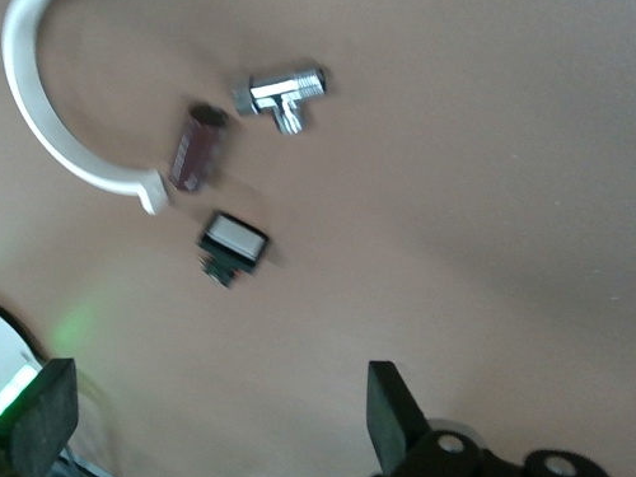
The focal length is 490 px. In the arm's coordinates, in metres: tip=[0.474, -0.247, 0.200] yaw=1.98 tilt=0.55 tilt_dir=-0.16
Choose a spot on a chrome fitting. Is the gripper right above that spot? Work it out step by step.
Chrome fitting: at (285, 97)
Spot straight below the gripper: (332, 141)
Gap right in the image ≈ -0.028 m
Gap up in the image ≈ 0.035 m
Image right, in the arm's axes = (cos(yaw), sin(yaw)) = (cos(1.98), sin(1.98)) = (-0.398, 0.917)
Image up, in the arm's axes = (-sin(yaw), cos(yaw)) = (-0.917, -0.398)
Move = gap right × image right + gap up × image up = -0.028 × (-0.398, 0.917) + 0.035 × (-0.917, -0.398) = (-0.021, -0.040) m
New position = tip + move = (0.474, -0.247) + (-0.021, -0.040) = (0.453, -0.287) m
Length of the move = √((-0.021)² + (-0.040)²) = 0.045 m
Lined up (within 0.02 m)? 0.045 ≥ 0.02, so no
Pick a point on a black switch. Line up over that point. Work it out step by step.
Black switch: at (232, 243)
Spot straight below the gripper: (332, 141)
Gap right in the image ≈ -0.068 m
Gap up in the image ≈ -0.083 m
Image right, in the arm's axes = (cos(yaw), sin(yaw)) = (cos(1.98), sin(1.98)) = (-0.398, 0.917)
Image up, in the arm's axes = (-sin(yaw), cos(yaw)) = (-0.917, -0.398)
Move = gap right × image right + gap up × image up = -0.068 × (-0.398, 0.917) + (-0.083) × (-0.917, -0.398) = (0.103, -0.029) m
New position = tip + move = (0.474, -0.247) + (0.103, -0.029) = (0.577, -0.276) m
Length of the move = √(0.103² + (-0.029)²) = 0.107 m
Lined up before the move (within 0.02 m)? 0.107 ≥ 0.02, so no
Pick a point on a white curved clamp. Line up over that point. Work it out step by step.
White curved clamp: at (33, 94)
Spot straight below the gripper: (332, 141)
Gap right in the image ≈ -0.232 m
Gap up in the image ≈ 0.017 m
Image right, in the arm's axes = (cos(yaw), sin(yaw)) = (cos(1.98), sin(1.98)) = (-0.398, 0.917)
Image up, in the arm's axes = (-sin(yaw), cos(yaw)) = (-0.917, -0.398)
Move = gap right × image right + gap up × image up = -0.232 × (-0.398, 0.917) + 0.017 × (-0.917, -0.398) = (0.077, -0.220) m
New position = tip + move = (0.474, -0.247) + (0.077, -0.220) = (0.551, -0.467) m
Length of the move = √(0.077² + (-0.220)²) = 0.233 m
Lined up before the move (within 0.02 m)? 0.233 ≥ 0.02, so no
